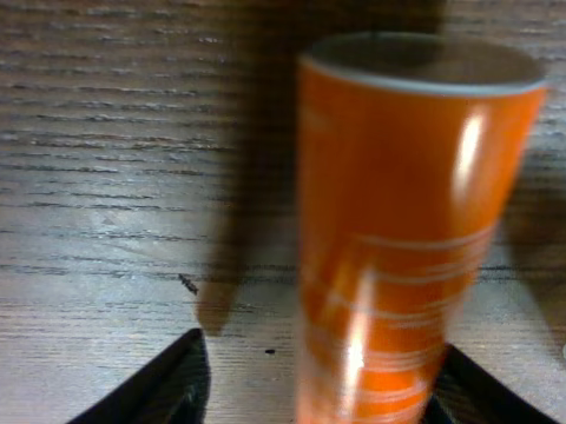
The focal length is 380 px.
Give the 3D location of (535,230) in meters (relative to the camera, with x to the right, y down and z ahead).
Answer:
(0.052, 0.004, 0.074)

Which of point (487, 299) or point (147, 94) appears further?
point (487, 299)

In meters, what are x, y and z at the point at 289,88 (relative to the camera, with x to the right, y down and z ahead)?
(0.001, -0.020, 0.062)

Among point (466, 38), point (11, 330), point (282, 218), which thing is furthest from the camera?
point (11, 330)

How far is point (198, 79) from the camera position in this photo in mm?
62

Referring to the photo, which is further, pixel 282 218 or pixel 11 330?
pixel 11 330

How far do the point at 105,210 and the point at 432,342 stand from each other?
0.072 meters

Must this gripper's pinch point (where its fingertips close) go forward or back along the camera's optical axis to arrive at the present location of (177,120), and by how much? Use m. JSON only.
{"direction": "back", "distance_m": 0.028}

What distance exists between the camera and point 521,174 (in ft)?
0.220

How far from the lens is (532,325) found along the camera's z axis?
0.092 m

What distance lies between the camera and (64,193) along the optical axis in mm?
78

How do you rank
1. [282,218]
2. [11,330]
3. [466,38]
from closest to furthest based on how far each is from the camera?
1. [466,38]
2. [282,218]
3. [11,330]

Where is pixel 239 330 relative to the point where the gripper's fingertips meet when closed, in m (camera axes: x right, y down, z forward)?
(-0.018, -0.004, 0.005)

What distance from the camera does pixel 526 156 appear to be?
0.065 m

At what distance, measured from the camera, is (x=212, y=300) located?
9.3 centimetres

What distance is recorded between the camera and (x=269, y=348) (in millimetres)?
103

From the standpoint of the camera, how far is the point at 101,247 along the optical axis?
0.085m

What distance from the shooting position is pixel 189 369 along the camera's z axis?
3.26 inches

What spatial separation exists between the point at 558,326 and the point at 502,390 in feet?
0.155

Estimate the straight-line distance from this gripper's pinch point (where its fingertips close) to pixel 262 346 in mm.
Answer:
15

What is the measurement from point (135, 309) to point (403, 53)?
0.083 m

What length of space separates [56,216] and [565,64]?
96 mm

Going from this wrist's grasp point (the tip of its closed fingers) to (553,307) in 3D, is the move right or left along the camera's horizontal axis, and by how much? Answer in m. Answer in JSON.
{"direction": "right", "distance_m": 0.059}

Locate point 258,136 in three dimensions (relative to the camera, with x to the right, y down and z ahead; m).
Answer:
(-0.004, -0.013, 0.067)

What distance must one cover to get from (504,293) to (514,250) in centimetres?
1.4

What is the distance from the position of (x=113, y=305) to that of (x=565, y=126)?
0.339 ft
